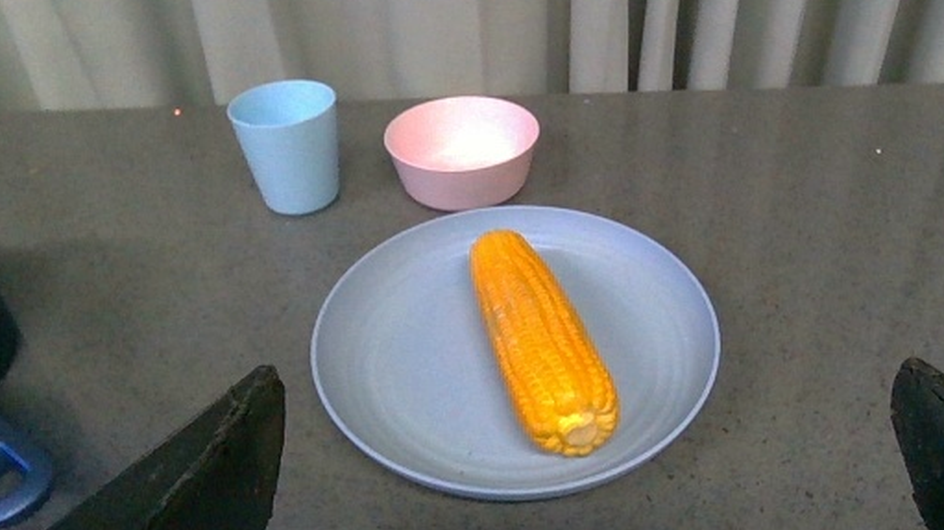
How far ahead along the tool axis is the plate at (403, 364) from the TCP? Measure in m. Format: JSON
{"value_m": 0.241}

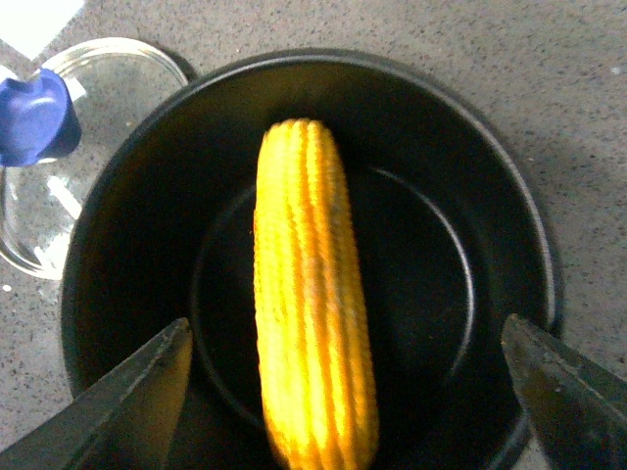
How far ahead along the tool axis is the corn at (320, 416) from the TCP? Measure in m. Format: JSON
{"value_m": 0.016}

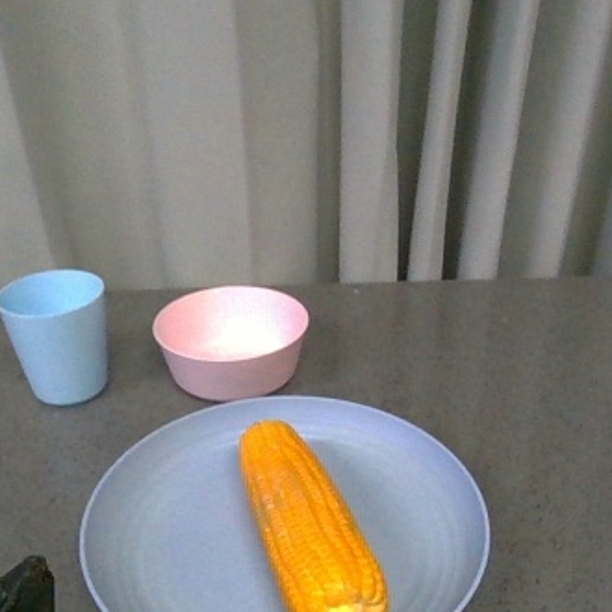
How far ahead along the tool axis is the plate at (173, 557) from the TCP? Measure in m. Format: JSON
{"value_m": 0.241}

